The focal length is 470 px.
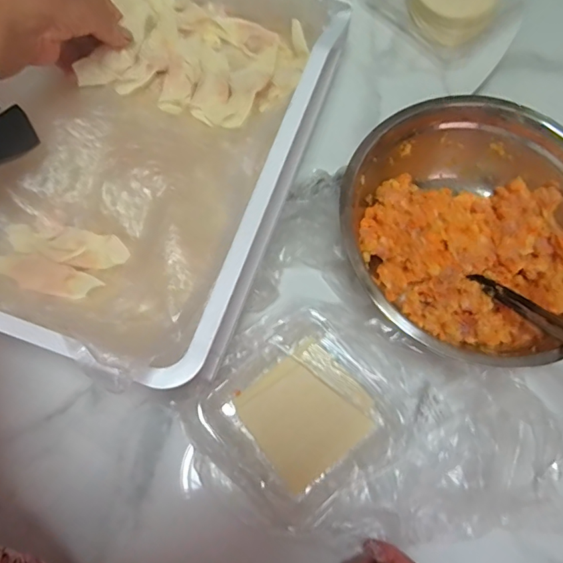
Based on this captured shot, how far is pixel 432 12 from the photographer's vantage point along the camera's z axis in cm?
48.8

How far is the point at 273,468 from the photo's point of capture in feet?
1.214

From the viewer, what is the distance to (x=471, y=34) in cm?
48.1

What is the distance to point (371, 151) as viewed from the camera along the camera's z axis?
409mm

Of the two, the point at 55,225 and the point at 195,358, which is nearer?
the point at 195,358

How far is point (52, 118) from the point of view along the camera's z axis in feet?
1.293

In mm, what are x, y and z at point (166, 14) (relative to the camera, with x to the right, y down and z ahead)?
(-107, -245, 451)

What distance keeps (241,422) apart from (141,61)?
0.329m

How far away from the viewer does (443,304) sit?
0.412 metres

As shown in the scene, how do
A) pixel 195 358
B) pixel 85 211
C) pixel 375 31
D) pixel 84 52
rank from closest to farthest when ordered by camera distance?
pixel 195 358 < pixel 85 211 < pixel 84 52 < pixel 375 31

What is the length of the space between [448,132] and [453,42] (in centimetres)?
10.8

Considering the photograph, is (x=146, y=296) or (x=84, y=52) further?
(x=84, y=52)

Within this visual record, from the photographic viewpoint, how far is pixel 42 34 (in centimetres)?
34.6

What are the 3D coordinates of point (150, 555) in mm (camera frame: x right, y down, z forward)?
(-100, 210, 345)

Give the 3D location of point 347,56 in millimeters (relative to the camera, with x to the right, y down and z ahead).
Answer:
(64, -219, 481)

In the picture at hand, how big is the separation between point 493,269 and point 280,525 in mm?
289

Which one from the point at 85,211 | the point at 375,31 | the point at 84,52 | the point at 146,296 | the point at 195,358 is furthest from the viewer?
the point at 375,31

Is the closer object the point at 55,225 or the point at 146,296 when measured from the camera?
the point at 146,296

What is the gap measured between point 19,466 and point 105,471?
68 mm

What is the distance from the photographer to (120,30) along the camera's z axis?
411 millimetres

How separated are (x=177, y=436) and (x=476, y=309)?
0.887ft

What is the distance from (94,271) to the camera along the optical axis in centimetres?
37.0

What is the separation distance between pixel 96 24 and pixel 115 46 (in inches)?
1.37
